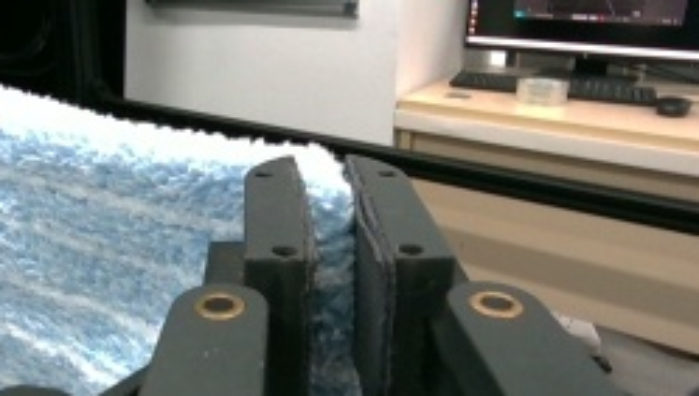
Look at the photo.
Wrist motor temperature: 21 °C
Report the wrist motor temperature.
21 °C
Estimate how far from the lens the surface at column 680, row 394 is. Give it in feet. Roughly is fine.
5 ft.
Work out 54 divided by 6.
9
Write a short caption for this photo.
Robot gripper beside a fluffy blue cloth
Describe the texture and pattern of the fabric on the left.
It is fuzzy, with pale streaks running across the blue.
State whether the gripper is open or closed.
Open slightly, with a narrow gap
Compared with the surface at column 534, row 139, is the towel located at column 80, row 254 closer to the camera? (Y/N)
Y.
